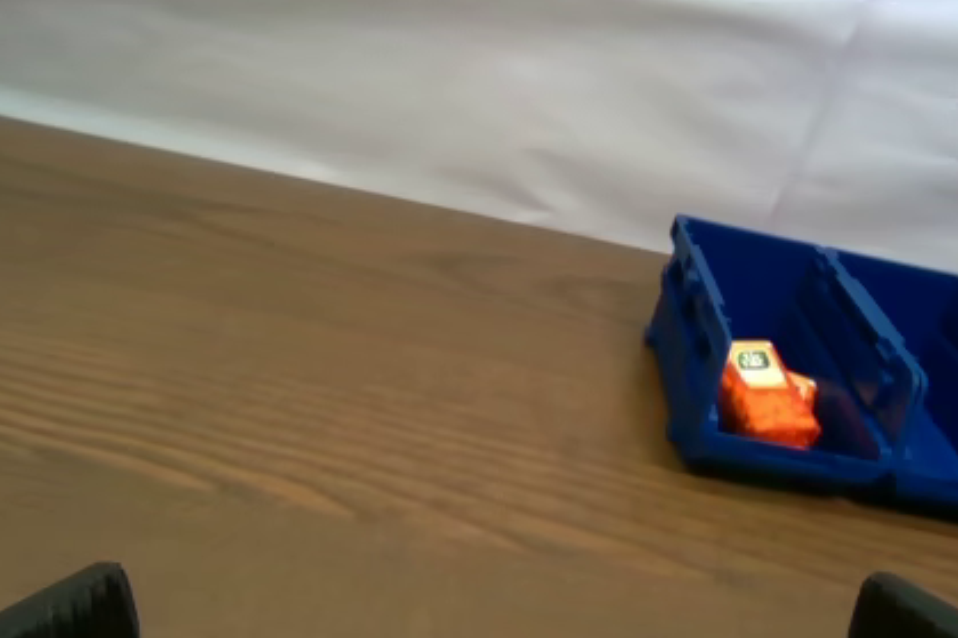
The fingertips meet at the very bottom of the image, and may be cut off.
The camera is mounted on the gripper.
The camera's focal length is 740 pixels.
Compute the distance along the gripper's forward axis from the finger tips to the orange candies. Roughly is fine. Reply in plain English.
The orange candies: 27 cm.

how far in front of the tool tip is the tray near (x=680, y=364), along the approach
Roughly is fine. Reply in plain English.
Approximately 30 cm.

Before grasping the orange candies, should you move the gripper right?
yep

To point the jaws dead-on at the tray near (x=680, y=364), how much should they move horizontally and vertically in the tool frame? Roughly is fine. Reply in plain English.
Go 9 cm right and 12 cm down.

